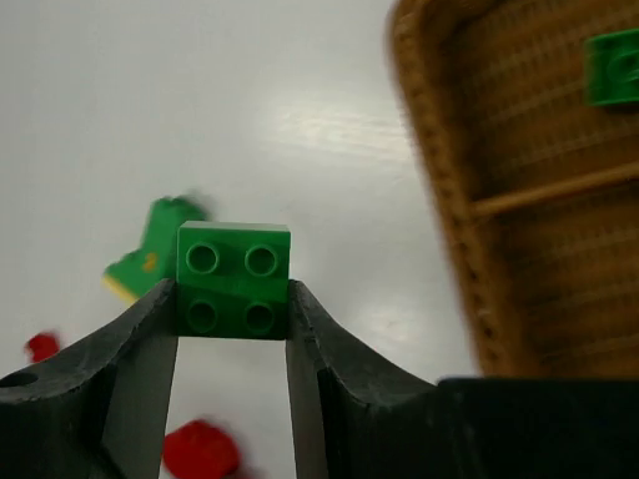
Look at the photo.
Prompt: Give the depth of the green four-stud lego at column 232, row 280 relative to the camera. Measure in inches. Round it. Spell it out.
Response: Five inches.

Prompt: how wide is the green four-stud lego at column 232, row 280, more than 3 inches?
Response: No.

